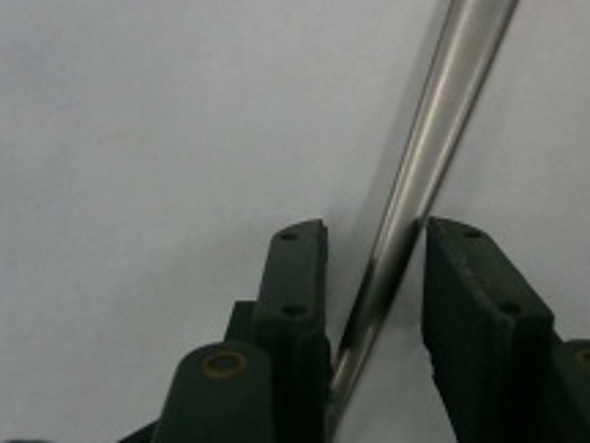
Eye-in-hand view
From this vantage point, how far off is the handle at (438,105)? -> 11 cm
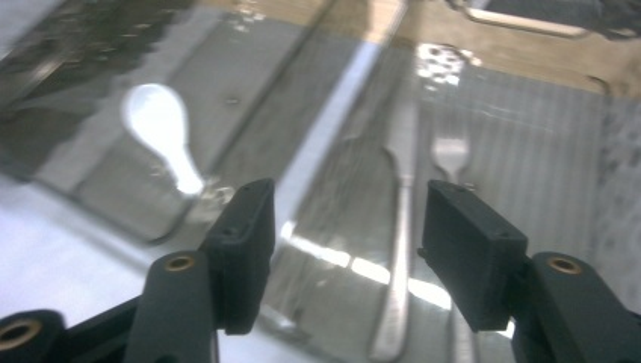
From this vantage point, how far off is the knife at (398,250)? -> 21 cm
